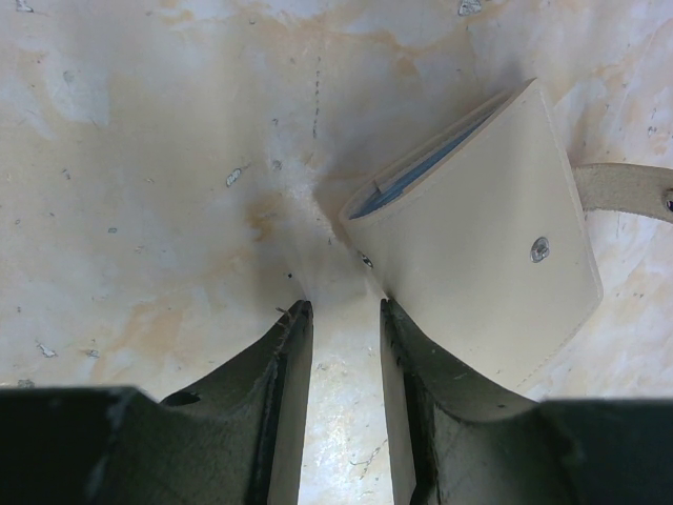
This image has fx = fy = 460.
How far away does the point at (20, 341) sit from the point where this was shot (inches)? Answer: 4.9 in.
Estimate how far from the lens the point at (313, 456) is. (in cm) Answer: 18.2 cm.
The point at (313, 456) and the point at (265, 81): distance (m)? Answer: 0.141 m.
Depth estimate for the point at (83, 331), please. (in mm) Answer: 130 mm.
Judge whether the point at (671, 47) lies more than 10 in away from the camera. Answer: No.
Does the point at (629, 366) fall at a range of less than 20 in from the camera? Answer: Yes.
